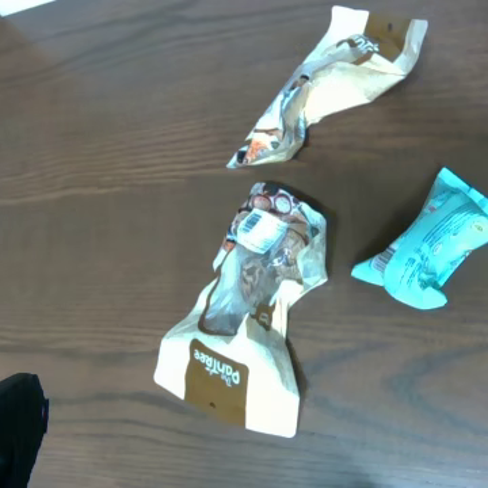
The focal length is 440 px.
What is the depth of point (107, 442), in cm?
43.6
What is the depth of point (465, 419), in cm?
34.4
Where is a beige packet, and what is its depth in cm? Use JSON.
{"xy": [224, 365], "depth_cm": 37.7}
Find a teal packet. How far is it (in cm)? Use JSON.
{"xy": [461, 221], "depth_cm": 34.8}
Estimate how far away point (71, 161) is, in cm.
56.8
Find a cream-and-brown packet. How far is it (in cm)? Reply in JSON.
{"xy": [362, 58], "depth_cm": 40.5}
